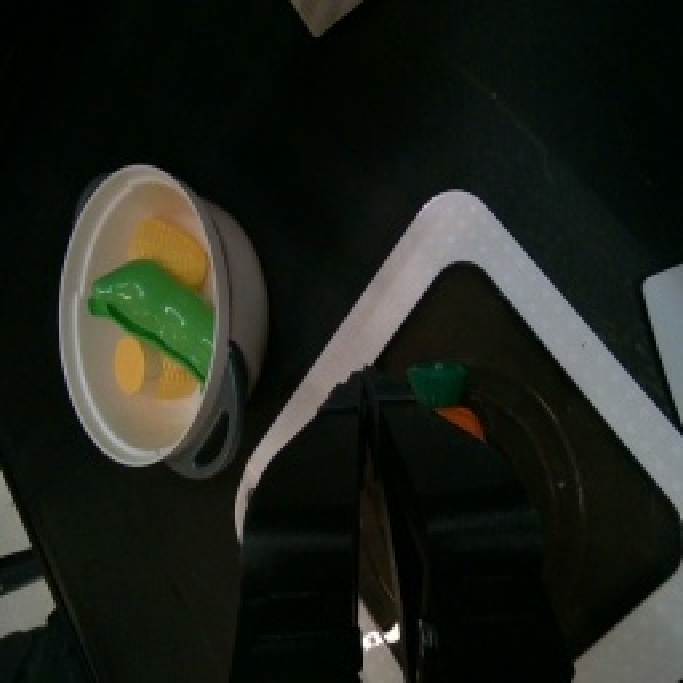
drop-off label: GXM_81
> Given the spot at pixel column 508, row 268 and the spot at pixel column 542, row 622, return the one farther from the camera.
spot at pixel column 508, row 268
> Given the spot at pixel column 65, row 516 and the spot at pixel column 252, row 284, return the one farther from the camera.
spot at pixel column 65, row 516
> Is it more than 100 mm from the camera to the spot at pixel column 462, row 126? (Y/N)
Y
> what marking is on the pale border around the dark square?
small light dots
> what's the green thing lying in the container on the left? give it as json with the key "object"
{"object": "toy pea pod"}
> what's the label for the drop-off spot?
the drop-off label is GXM_81.
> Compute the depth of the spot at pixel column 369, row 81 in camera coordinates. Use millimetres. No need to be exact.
228
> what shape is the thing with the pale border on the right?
it's a square with rounded corners, turned like a diamond.
